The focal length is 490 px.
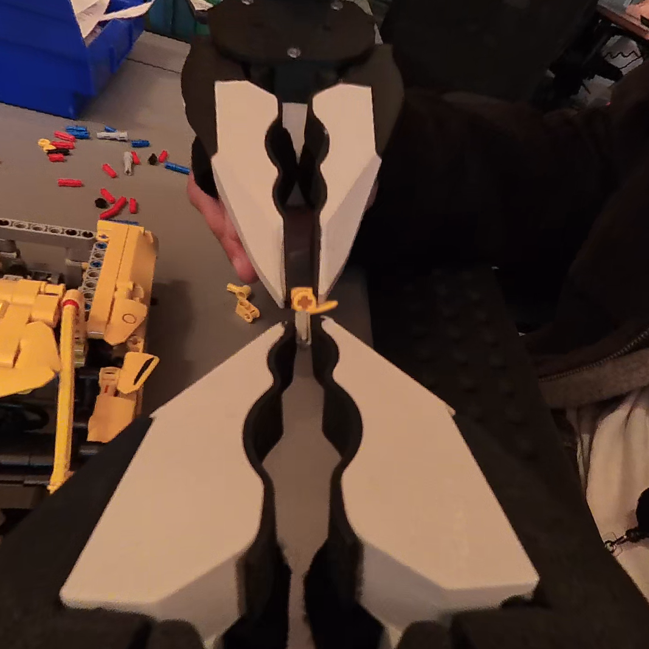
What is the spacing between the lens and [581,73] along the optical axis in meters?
3.343

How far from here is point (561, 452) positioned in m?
0.264

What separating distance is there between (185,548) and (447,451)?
47mm

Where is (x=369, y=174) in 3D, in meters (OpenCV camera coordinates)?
(0.016, -0.055, 0.191)

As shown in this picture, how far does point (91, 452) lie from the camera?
17.3 cm

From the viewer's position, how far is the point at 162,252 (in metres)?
0.340

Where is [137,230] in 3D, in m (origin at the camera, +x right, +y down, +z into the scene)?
(-0.104, -0.050, 0.273)

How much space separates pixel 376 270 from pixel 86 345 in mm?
219

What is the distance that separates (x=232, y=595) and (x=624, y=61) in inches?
168.99

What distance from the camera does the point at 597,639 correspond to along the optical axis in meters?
0.057

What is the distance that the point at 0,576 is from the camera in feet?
0.203

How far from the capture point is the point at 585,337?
343mm

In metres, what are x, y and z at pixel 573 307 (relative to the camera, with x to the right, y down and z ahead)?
(0.173, -0.009, 0.351)

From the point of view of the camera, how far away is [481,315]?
0.343 m

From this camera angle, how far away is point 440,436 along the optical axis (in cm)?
9.0
